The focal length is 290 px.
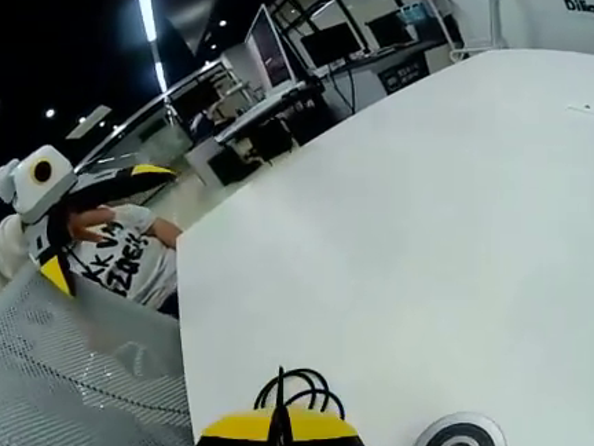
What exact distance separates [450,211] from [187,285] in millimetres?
315

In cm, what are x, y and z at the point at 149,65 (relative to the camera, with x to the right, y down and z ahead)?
(-230.3, -272.1, 385.9)

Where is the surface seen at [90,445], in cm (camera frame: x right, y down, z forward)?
(-13.5, 14.0, 11.1)

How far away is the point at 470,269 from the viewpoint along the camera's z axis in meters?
0.166

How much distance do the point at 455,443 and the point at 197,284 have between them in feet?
1.066

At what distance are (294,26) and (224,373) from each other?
18.000ft

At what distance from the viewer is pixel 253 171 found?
3.995m

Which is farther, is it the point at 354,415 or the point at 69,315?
the point at 69,315

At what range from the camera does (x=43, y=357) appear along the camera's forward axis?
143 mm

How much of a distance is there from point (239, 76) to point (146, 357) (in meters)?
5.702

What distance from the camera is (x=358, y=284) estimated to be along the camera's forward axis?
208 millimetres

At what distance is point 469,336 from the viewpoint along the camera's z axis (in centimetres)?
13.0

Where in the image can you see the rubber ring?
[281,381]

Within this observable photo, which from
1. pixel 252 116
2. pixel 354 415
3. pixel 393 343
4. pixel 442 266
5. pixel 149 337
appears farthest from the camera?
pixel 252 116

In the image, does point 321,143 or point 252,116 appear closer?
point 321,143

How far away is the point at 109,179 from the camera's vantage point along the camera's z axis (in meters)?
0.267

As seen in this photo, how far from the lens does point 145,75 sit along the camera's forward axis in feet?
13.249

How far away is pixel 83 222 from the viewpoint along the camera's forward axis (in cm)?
27.9
